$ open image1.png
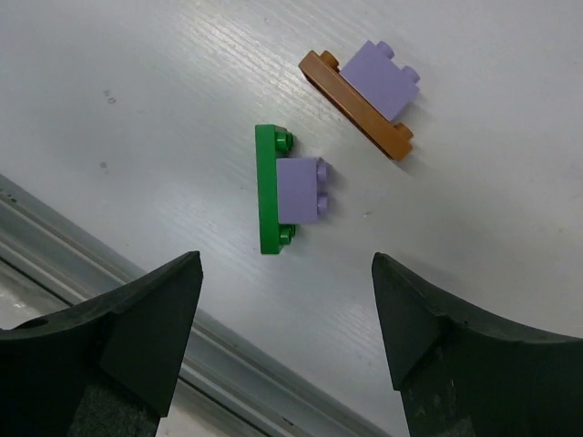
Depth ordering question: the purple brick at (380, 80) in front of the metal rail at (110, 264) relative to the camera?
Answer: Yes.
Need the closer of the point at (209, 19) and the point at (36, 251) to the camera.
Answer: The point at (209, 19).
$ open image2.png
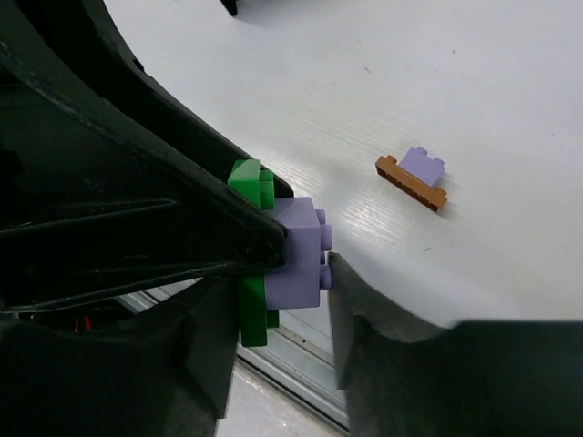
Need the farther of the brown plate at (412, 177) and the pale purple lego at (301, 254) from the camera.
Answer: The brown plate.
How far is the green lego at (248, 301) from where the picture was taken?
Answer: Approximately 12.4 centimetres.
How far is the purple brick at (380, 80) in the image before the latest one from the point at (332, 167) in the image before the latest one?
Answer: Approximately 5.5 centimetres.
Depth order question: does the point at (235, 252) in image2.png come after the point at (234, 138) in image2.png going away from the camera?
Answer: No.
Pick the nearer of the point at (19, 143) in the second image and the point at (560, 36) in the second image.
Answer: The point at (19, 143) in the second image.
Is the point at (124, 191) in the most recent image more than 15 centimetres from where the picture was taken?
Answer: No.
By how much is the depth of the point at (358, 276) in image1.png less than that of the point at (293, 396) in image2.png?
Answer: 11.7 centimetres.
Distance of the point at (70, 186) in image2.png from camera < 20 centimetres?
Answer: Yes.
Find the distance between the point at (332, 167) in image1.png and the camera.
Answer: Approximately 19.8 centimetres.
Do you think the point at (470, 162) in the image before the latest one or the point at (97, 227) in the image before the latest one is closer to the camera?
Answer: The point at (470, 162) in the image before the latest one.
